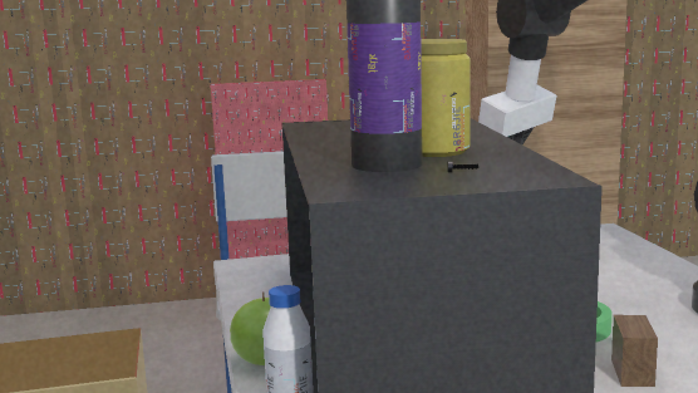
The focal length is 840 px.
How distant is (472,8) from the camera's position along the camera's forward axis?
7.253ft

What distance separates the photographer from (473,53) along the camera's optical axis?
87.70 inches

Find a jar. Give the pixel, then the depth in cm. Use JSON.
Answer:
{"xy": [445, 97], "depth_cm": 92.2}

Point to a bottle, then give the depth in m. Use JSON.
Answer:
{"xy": [288, 358], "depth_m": 0.820}

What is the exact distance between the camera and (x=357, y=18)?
33.35 inches

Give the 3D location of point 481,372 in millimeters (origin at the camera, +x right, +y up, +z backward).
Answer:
(128, -169, -804)

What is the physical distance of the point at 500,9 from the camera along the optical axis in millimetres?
1333

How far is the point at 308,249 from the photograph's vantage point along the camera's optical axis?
1276mm

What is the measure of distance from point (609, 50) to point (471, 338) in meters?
1.593

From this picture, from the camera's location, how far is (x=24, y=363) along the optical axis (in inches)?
102.84

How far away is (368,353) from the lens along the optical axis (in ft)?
2.574

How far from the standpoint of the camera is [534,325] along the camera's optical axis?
0.800m

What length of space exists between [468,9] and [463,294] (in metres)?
1.587

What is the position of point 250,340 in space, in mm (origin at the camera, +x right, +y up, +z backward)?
(-108, -159, -939)
